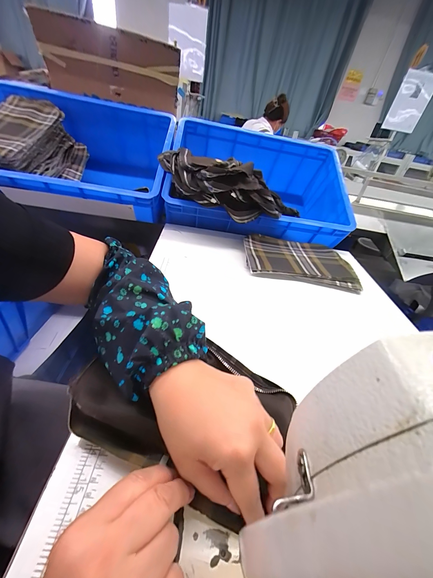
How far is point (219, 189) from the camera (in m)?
0.53
